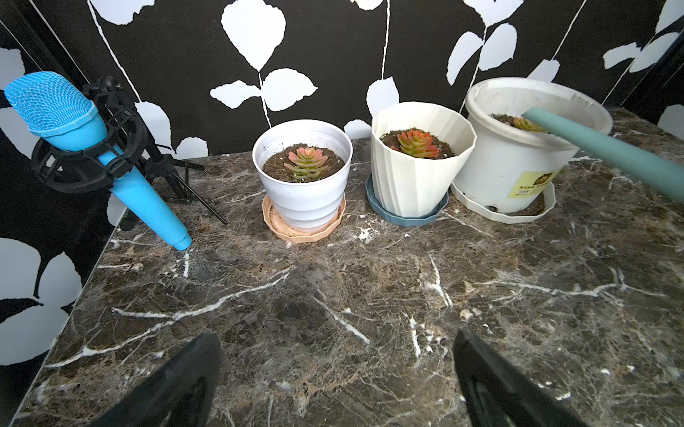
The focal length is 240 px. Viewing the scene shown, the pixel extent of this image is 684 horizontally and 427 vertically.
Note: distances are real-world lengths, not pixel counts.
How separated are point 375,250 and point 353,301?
0.258ft

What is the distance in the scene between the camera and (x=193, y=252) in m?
0.358

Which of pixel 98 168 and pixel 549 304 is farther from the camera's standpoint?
pixel 549 304

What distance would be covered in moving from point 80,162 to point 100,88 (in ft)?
0.306

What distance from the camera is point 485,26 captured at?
17.80 inches

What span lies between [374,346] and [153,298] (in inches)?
11.40

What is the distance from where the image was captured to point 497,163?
32.9 centimetres

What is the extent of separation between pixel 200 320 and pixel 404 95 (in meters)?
0.527

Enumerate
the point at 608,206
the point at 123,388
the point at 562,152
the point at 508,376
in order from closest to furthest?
the point at 508,376 < the point at 123,388 < the point at 562,152 < the point at 608,206

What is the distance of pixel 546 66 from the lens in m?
0.525

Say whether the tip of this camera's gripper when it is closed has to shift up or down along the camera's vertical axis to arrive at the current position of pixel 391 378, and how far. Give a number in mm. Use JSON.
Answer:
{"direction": "down", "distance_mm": 119}

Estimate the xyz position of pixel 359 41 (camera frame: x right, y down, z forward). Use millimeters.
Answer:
(44, -280, 434)

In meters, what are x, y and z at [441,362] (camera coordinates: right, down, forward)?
(0.115, 0.158, 0.261)

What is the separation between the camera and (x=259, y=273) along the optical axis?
13.14 inches

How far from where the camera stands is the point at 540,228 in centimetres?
36.9

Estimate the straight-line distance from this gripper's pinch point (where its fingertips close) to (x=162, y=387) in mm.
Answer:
56

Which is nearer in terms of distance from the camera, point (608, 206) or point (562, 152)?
point (562, 152)

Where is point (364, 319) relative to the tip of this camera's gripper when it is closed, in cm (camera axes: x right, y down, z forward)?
(3.5, 7.7, 19.6)

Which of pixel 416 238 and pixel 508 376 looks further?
pixel 416 238

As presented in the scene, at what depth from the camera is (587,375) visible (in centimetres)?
25.0

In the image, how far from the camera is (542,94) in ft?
1.210

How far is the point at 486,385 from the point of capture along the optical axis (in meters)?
0.077

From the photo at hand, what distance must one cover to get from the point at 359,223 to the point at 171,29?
41.1cm

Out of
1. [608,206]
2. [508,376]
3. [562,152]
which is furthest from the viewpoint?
[608,206]

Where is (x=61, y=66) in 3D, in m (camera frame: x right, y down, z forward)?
(-0.425, -0.204, 0.370)

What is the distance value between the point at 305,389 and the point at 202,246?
0.240 meters

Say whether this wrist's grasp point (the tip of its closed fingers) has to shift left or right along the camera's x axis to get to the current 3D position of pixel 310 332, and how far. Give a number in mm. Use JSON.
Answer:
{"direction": "left", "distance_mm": 30}
